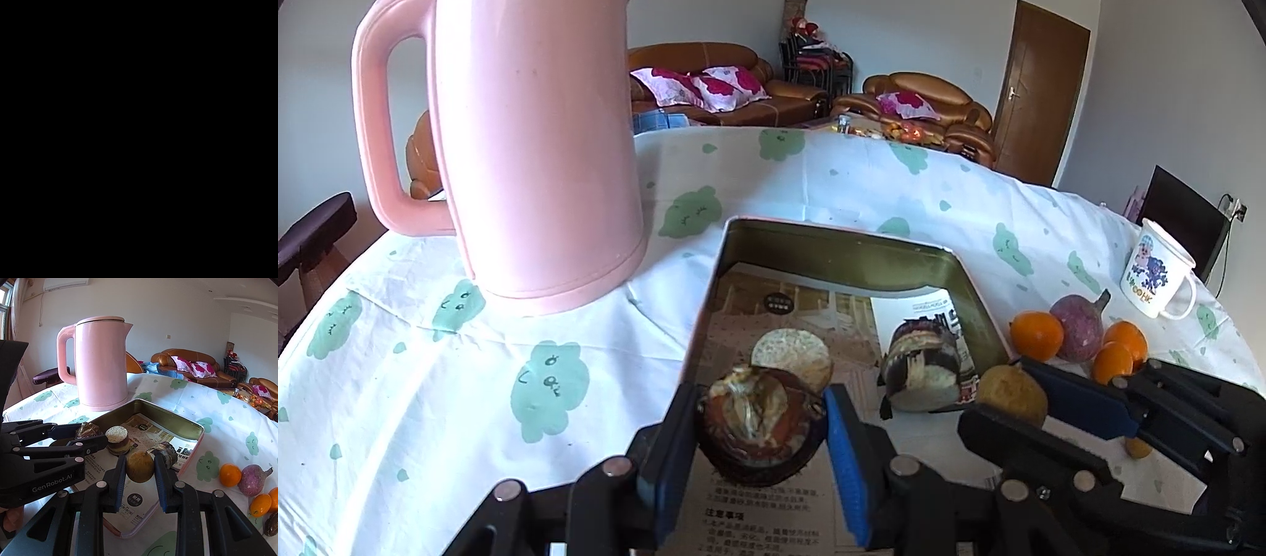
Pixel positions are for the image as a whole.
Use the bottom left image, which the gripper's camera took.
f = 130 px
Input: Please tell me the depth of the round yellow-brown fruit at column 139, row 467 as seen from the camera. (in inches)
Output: 4.0 in
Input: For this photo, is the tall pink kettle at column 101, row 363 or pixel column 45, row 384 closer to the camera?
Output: The tall pink kettle at column 101, row 363
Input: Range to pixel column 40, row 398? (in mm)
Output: 329 mm
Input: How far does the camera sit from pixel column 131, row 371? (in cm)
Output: 117.5 cm
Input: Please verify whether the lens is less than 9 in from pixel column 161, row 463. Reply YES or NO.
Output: YES
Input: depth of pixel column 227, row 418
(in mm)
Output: 279 mm
